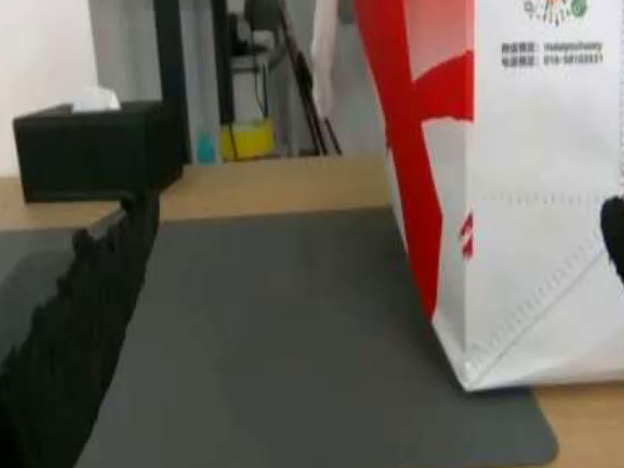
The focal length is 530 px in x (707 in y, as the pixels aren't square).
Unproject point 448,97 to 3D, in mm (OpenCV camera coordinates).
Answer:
(80, -60, 304)

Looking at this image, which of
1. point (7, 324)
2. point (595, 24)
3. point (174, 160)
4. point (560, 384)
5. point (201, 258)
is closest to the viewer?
point (7, 324)

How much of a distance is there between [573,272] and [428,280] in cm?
8.8

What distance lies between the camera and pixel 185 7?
1123mm

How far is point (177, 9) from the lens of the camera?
960 mm

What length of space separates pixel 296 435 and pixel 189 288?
0.693 feet

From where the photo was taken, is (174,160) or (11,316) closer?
(11,316)

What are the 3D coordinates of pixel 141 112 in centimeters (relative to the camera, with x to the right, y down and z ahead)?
(-22.8, -12.2, 70.8)

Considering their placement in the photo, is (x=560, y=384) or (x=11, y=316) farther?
(x=560, y=384)

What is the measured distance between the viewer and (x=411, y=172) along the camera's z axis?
1.115 feet

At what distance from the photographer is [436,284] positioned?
1.106ft

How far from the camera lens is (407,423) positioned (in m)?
0.318

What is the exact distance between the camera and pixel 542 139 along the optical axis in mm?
292

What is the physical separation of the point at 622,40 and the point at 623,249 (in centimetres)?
22.0

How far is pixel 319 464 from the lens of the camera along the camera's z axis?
296 millimetres

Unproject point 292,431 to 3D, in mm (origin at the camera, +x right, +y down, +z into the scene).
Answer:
(-11, 89, 320)

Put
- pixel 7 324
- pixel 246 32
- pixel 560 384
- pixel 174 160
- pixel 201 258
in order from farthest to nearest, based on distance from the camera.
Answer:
pixel 246 32
pixel 174 160
pixel 201 258
pixel 560 384
pixel 7 324

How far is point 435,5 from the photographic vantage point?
11.90 inches

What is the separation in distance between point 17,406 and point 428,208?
11.15 inches

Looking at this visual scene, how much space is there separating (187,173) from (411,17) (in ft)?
1.893

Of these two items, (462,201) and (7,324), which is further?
(462,201)

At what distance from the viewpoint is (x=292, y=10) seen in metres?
2.655

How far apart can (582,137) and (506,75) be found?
51mm
